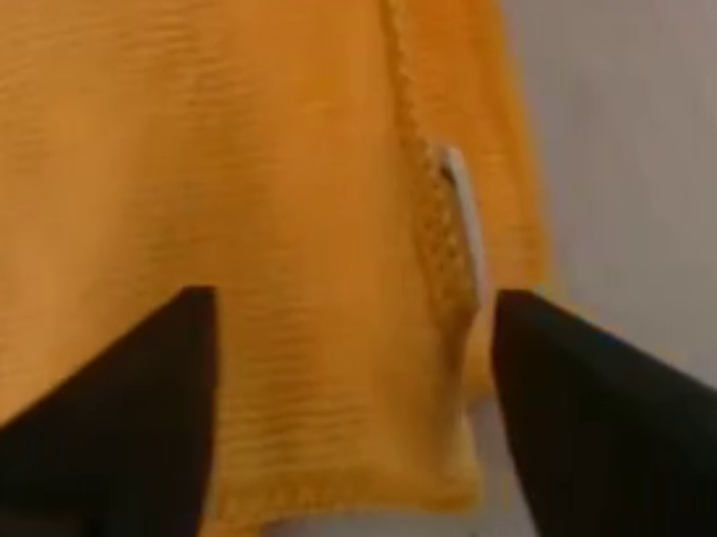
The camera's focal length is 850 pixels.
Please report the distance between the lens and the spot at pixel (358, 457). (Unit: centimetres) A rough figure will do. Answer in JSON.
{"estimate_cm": 13}
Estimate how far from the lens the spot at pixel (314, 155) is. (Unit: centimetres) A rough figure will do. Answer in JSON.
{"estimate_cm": 13}
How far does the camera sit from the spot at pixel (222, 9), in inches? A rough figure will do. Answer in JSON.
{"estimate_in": 5}
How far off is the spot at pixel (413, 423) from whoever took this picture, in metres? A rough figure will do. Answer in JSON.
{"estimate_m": 0.13}
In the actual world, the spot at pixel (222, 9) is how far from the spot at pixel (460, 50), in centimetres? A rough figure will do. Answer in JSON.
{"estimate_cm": 4}
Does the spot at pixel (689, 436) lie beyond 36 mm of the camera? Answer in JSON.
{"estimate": true}
